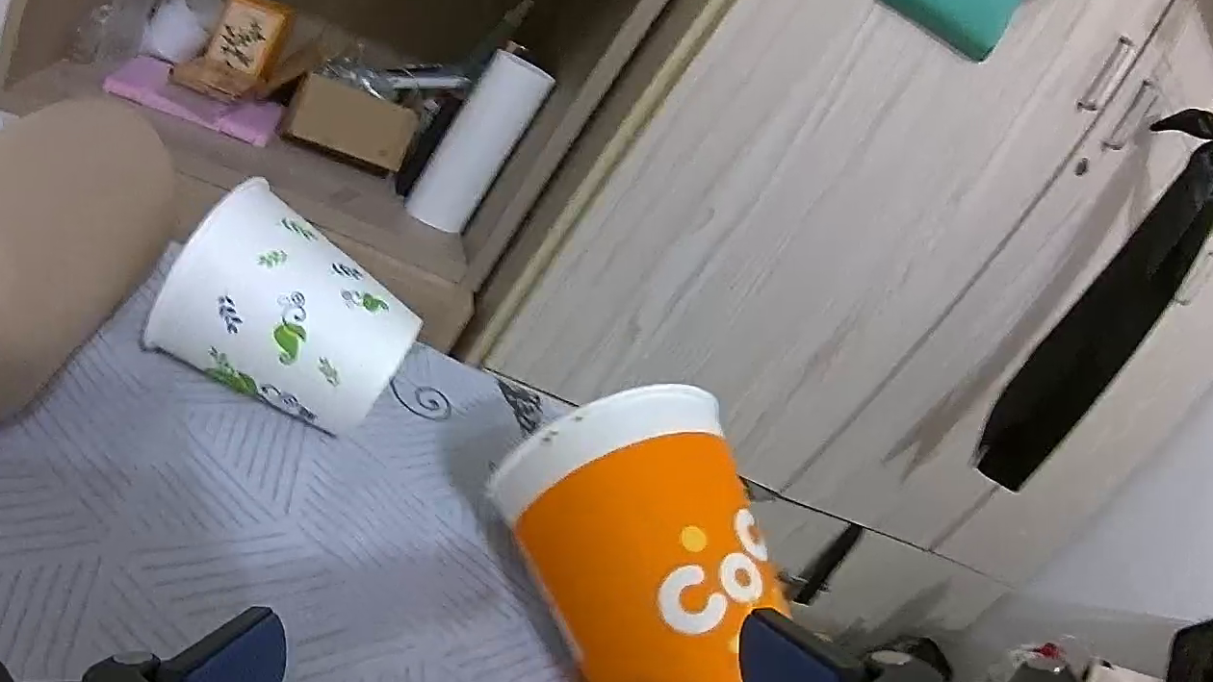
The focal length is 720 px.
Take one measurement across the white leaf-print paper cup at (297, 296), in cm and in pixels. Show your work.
Actual size ≈ 5.9 cm
Edge pixels: (237, 390), (331, 245)
Size in the image = √((331 - 237)² + (390 - 245)²) = 173 px
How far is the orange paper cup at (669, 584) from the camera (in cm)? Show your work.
Actual size ≈ 7.0 cm
Edge pixels: (567, 637), (760, 537)
Size in the image = √((760 - 567)² + (637 - 537)²) = 217 px
Distance = focal length × actual size / size in the image = 720 × 7.0 / 217 = 23.2 cm
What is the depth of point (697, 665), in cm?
19.7
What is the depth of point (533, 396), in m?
0.358
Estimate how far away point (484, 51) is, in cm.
70.8
